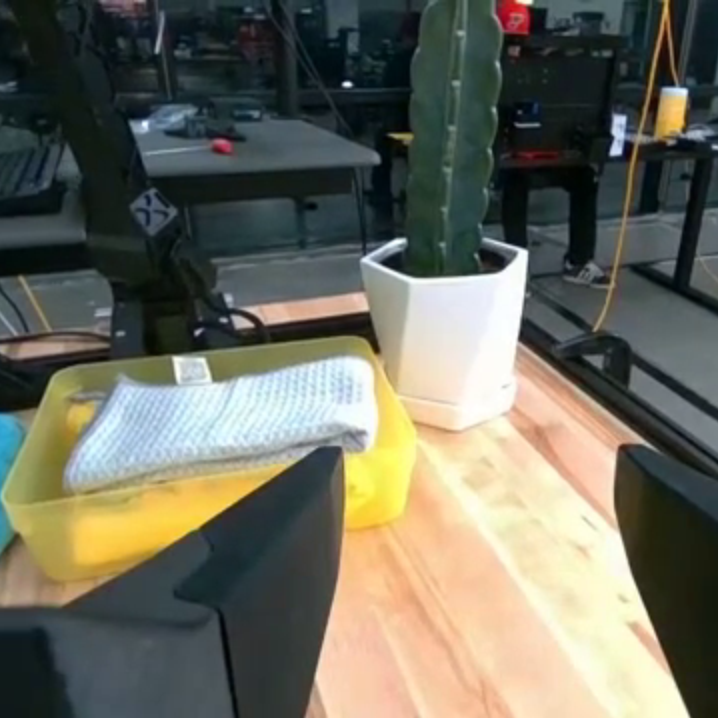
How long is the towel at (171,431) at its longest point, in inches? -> 7.6 inches
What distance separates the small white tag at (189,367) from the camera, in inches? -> 19.5 inches
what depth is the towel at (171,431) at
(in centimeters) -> 42.2 centimeters
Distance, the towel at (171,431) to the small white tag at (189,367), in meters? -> 0.085 meters
